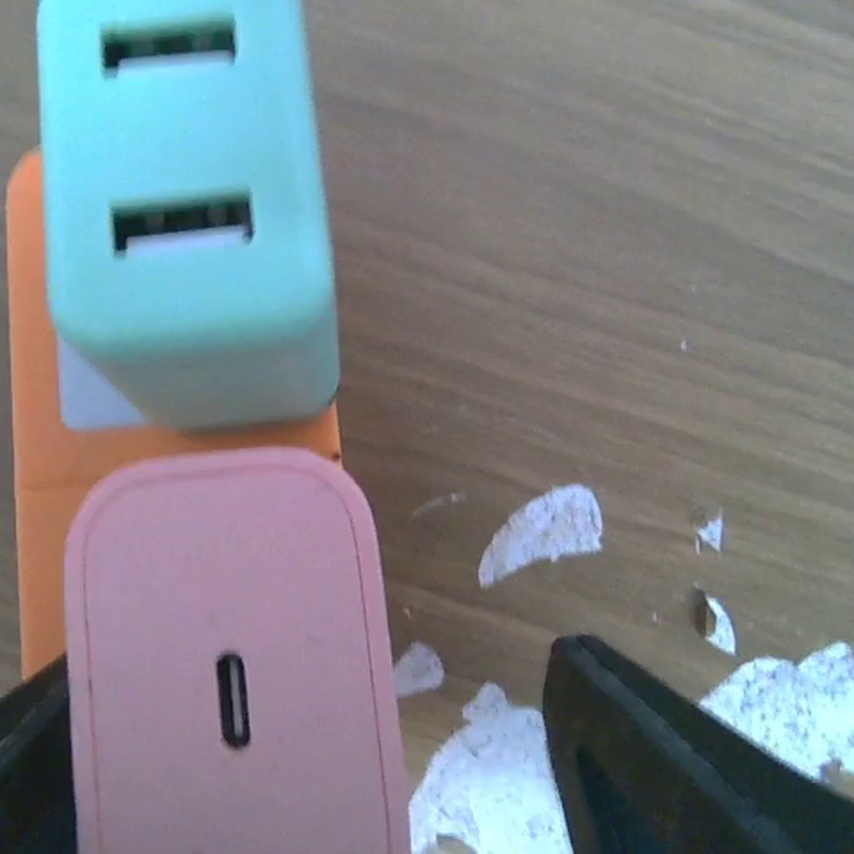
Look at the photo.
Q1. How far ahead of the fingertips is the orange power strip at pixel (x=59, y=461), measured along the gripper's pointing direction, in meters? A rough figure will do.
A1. 0.02 meters

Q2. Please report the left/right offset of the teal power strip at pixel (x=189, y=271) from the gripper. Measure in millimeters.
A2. Left 13 millimeters

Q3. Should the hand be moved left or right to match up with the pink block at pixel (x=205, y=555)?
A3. Left

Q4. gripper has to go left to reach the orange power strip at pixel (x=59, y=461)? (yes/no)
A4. Yes

